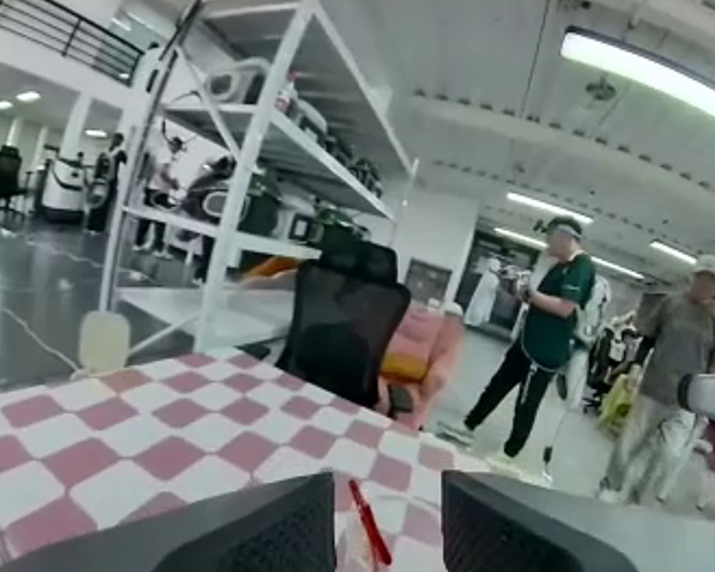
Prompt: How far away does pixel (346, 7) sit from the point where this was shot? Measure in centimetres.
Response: Approximately 196.9 centimetres.

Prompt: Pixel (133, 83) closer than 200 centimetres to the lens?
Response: Nope

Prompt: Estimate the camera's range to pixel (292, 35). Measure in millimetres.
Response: It's roughly 948 millimetres from the lens.

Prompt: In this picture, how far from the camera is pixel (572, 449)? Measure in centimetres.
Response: The camera is 244.4 centimetres from pixel (572, 449).

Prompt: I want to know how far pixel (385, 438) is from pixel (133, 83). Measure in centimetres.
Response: Close to 759.1 centimetres.

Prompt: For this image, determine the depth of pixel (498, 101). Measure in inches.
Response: It's roughly 106.7 inches from the lens.

